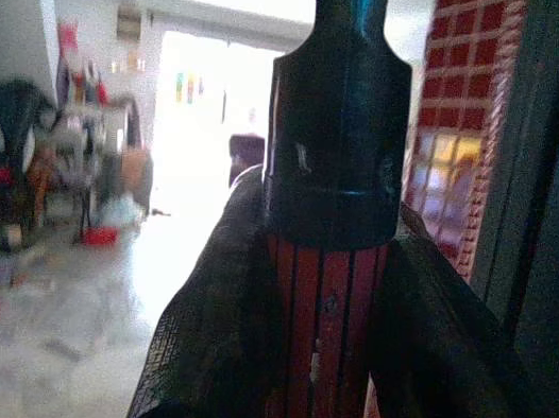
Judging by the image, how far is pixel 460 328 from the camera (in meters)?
0.062

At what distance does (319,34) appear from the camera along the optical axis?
0.064m

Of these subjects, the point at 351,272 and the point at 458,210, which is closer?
the point at 351,272

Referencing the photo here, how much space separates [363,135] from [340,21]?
1.7 cm

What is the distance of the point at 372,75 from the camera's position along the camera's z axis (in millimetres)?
62

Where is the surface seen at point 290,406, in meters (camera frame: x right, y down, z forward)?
(0.002, 0.035, 0.078)

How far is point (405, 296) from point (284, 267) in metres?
0.020

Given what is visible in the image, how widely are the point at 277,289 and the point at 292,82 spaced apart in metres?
0.033

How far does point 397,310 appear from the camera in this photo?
0.070 meters

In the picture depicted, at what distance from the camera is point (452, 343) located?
0.060 metres

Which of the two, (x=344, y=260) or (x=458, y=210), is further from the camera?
(x=458, y=210)

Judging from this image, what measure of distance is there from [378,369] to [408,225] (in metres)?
0.026

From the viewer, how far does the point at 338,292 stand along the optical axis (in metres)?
0.069

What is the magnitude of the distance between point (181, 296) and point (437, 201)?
691 millimetres

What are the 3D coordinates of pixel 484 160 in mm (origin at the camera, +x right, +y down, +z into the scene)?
(304, -72, 640)

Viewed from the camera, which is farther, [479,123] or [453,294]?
[479,123]

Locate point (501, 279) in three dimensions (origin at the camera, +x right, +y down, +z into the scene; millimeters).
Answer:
(326, 104, 635)

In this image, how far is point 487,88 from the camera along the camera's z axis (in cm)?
65.9

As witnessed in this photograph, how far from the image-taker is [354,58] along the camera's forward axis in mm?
62

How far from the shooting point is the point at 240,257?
0.225 ft

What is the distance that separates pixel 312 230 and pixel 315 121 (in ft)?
0.054
